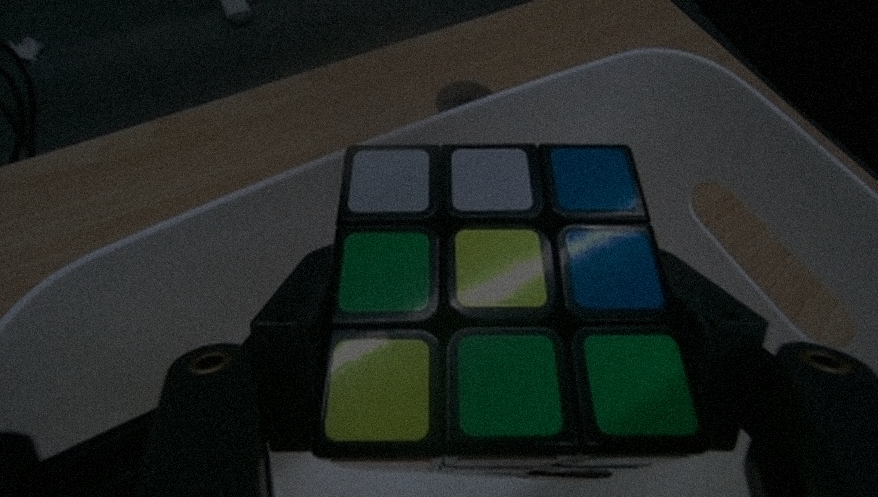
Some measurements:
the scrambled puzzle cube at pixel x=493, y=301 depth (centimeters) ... 7.8
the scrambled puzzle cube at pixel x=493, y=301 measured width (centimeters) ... 5.9
